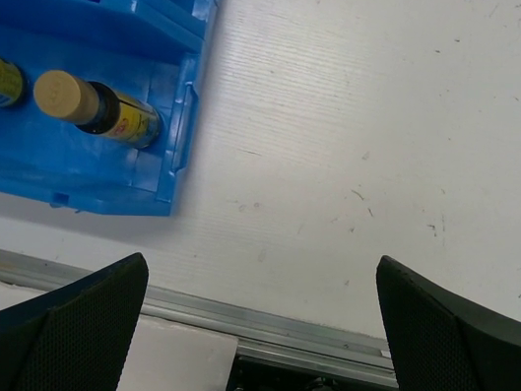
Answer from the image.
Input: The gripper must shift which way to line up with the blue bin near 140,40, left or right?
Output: left
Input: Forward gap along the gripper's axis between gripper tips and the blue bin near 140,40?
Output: about 23.0 centimetres
